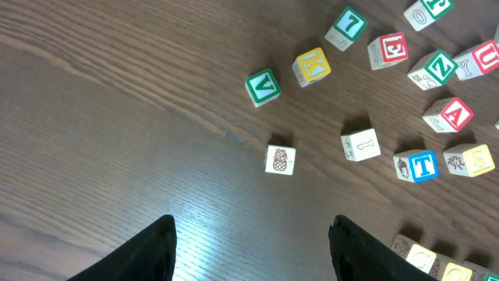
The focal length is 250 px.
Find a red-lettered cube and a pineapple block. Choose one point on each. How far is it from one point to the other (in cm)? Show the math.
Red-lettered cube: at (449, 114), depth ≈ 28.1 cm
Pineapple block: at (279, 158), depth ≈ 27.6 cm
Difference across the image ≈ 19.8 cm
Depth difference = 28.1 - 27.6 = 0.5 cm
Distance = √(difference across the image² + depth difference²) = √(19.8² + 0.5²) = 19.8 cm
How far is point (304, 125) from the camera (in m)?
0.307
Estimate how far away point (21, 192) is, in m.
0.299
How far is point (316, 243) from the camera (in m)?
0.307
